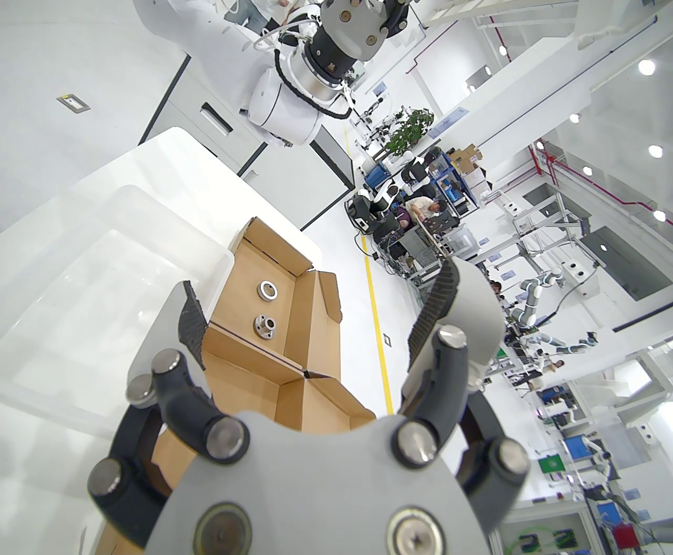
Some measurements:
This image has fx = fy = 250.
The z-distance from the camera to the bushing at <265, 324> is 0.54 meters.
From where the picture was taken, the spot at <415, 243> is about 4.29 meters away.
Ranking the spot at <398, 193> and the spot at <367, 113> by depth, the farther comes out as the spot at <367, 113>.
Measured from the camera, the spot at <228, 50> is 0.34 meters away.
